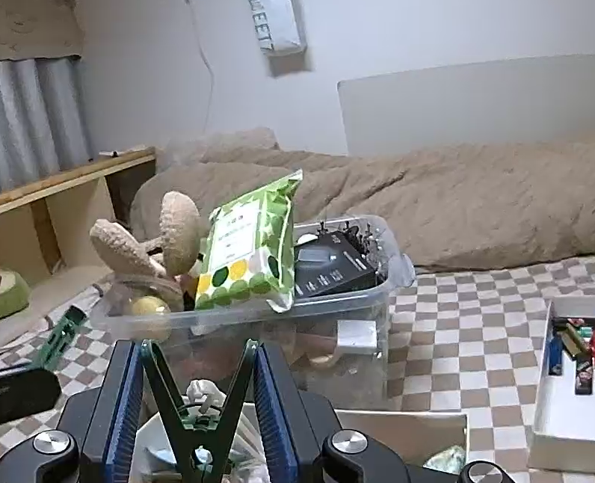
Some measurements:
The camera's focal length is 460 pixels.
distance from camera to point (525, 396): 20.3 inches.
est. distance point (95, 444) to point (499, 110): 47.9 inches.
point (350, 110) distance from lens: 47.6 inches.
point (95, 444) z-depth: 2.8 inches.
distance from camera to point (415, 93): 44.9 inches.
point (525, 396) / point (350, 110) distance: 35.1 inches.
